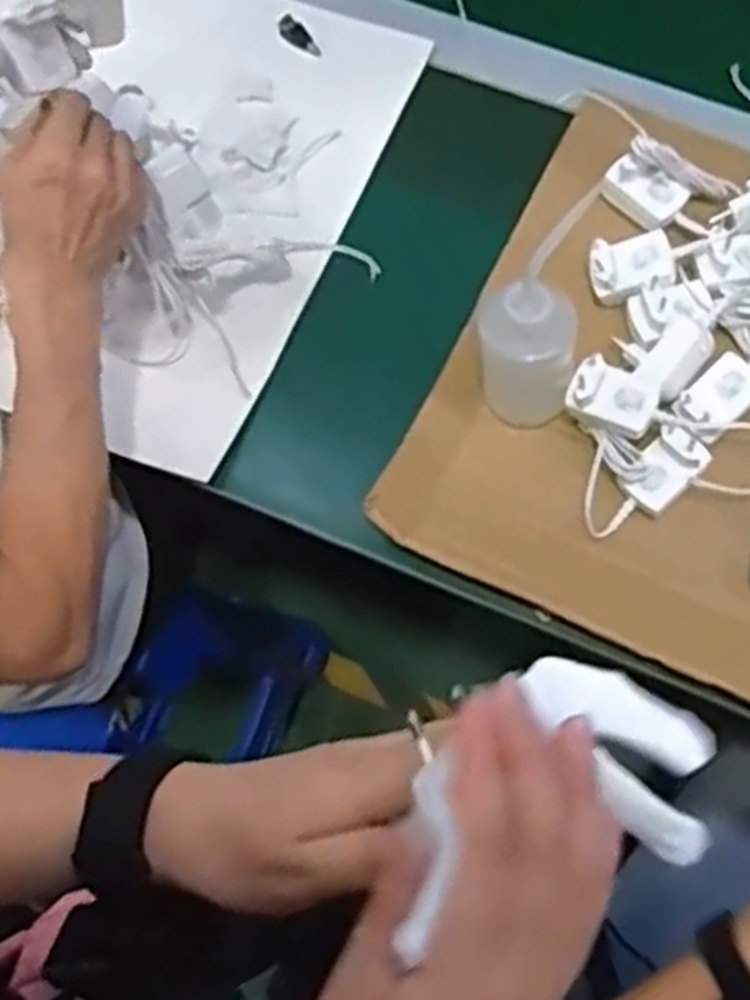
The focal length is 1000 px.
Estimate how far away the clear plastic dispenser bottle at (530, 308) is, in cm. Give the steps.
Edge pixels: (576, 202), (542, 426)
True size: about 15.0 cm
Size in the image = sqrt((576 - 542)^2 + (426 - 202)^2) = 227 px
Distance from the camera = focal length * true size / size in the image = 1000 * 15.0 / 227 = 66.1 cm
